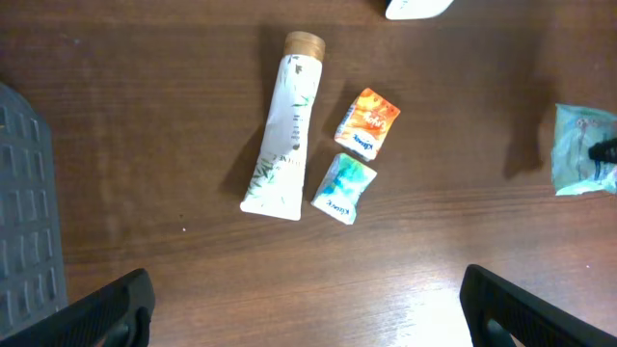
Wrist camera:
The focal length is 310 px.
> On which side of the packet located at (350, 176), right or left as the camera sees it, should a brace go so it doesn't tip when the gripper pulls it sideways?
Left.
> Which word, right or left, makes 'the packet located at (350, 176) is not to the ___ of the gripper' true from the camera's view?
Left.
